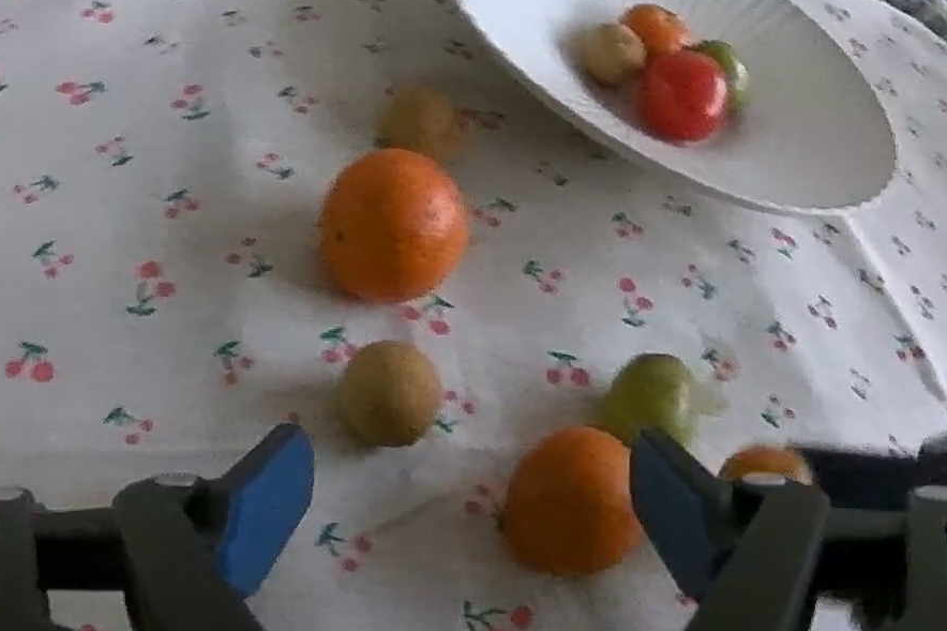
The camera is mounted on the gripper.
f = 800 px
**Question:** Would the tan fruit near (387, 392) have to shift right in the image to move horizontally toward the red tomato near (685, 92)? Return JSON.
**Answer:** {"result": "yes"}

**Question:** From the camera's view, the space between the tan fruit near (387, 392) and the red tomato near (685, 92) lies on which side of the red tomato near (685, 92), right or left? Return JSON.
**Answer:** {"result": "left"}

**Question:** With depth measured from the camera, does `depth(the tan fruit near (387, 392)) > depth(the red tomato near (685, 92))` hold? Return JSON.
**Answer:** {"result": "no"}

